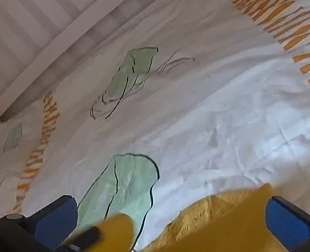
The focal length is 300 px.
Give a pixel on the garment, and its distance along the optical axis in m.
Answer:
(208, 240), 0.275 m

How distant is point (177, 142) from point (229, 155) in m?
0.116

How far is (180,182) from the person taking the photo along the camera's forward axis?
0.385m

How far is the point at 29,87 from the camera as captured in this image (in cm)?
121.5

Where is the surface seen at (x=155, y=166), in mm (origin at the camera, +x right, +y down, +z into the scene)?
(0, 62, 459)

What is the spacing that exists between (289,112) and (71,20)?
955 millimetres

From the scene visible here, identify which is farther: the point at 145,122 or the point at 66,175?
the point at 66,175

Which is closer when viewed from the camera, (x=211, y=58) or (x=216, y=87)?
(x=216, y=87)

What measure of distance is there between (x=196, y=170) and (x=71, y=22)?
86.0cm

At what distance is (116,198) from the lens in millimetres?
475

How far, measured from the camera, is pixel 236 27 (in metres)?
0.598

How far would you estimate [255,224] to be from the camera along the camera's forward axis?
0.254 m

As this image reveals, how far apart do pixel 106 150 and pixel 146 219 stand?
0.268 m

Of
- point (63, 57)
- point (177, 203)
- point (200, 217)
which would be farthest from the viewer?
point (63, 57)

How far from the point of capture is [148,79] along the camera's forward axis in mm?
710

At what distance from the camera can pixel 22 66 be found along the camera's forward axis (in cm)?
117.8

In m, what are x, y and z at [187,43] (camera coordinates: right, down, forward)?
(0.077, -0.206, 0.712)

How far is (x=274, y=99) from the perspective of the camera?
0.362 m
